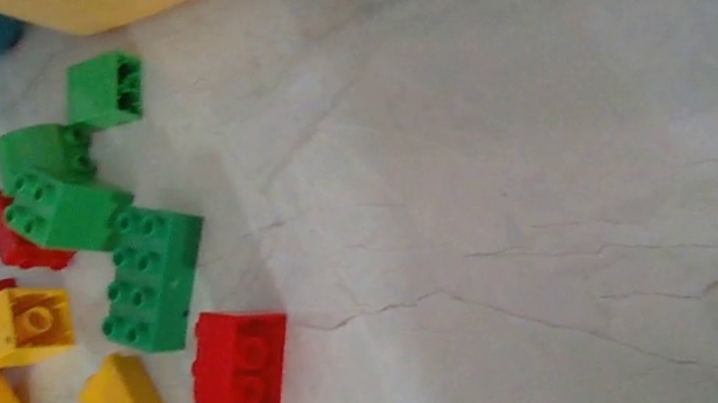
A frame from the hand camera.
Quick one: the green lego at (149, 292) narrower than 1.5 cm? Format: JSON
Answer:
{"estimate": false}
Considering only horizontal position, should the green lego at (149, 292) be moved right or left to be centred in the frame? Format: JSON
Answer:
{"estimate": "right"}
